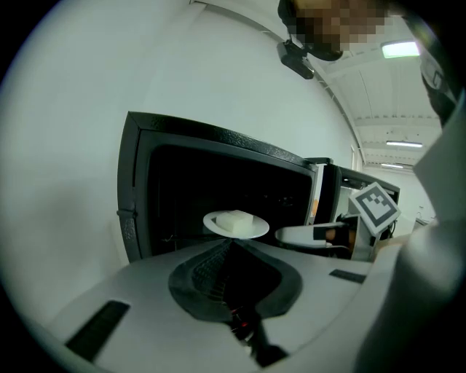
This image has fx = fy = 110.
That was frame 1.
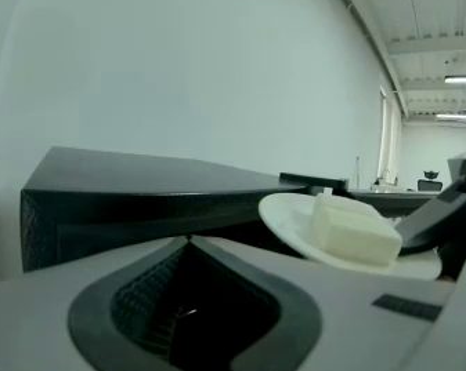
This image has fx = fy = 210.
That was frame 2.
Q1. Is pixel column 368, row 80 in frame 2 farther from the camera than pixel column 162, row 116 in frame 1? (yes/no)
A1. yes

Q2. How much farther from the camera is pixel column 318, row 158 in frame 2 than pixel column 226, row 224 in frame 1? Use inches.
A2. 48.4 inches

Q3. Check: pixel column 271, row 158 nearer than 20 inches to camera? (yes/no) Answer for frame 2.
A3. no

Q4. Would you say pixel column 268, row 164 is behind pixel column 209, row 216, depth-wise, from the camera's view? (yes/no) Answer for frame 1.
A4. no

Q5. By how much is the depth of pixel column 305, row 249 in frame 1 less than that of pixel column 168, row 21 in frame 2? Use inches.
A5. 15.4 inches

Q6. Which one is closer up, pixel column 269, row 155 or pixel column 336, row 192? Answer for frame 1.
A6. pixel column 269, row 155

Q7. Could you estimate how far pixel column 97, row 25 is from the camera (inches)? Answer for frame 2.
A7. 14.9 inches

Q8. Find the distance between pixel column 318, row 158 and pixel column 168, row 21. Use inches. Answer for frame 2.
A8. 50.2 inches

